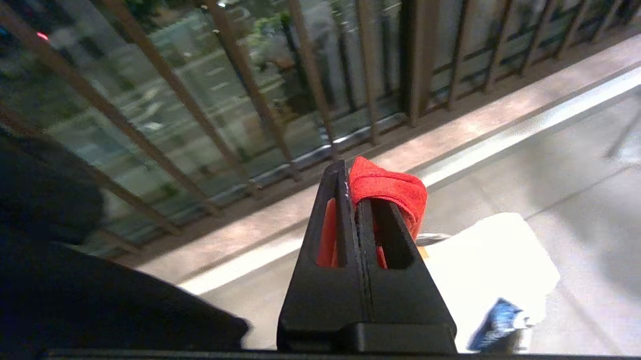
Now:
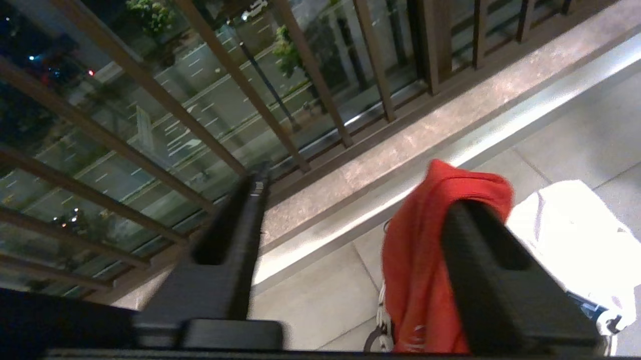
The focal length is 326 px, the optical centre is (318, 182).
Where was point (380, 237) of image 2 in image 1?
hidden
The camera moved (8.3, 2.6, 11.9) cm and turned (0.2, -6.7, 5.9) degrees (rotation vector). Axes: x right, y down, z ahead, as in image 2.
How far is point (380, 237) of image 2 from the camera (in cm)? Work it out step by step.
Same point in image 1: hidden, so can't triangulate
Estimated depth ≈ 105.2 cm
